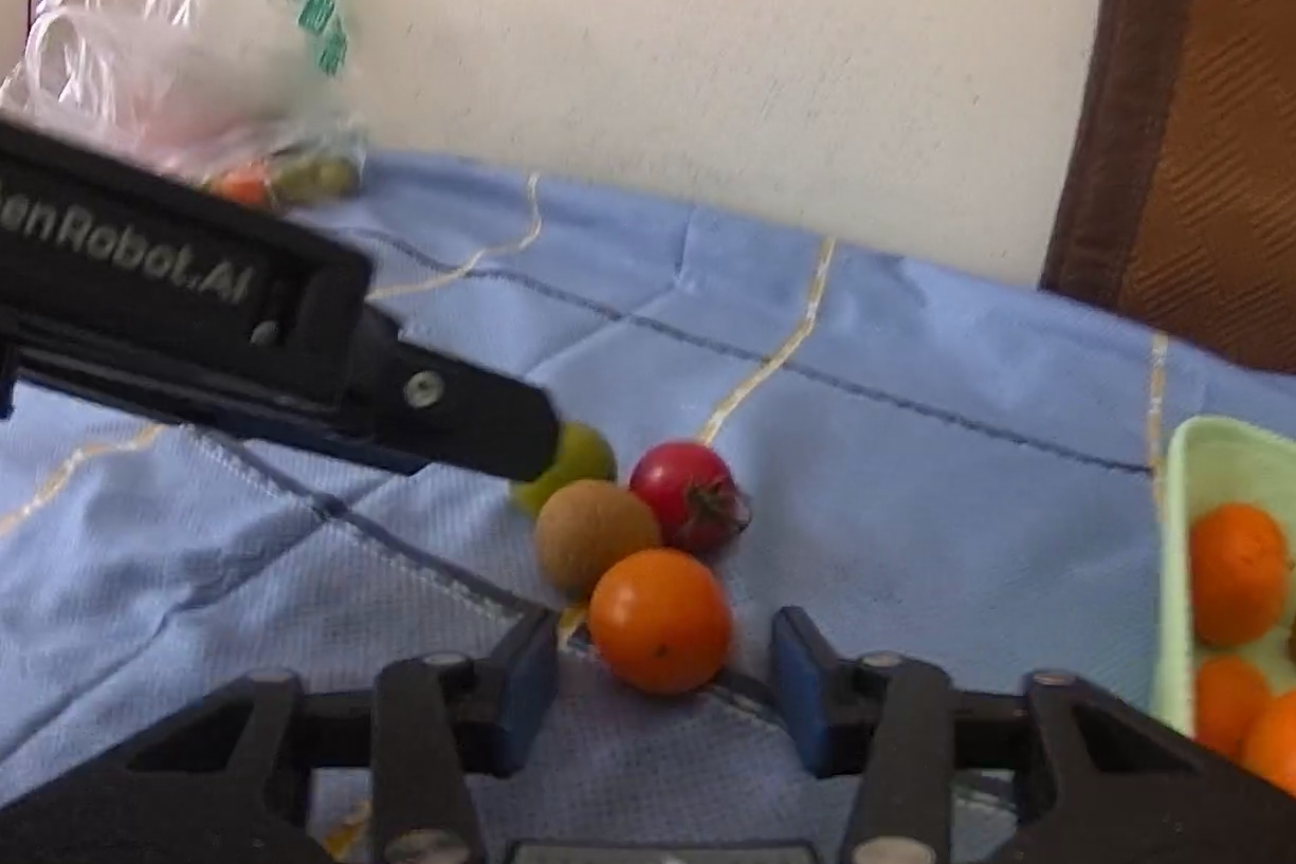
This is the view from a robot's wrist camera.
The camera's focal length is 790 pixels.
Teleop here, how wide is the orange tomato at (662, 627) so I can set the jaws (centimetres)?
2.7 cm
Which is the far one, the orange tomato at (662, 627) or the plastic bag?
the plastic bag
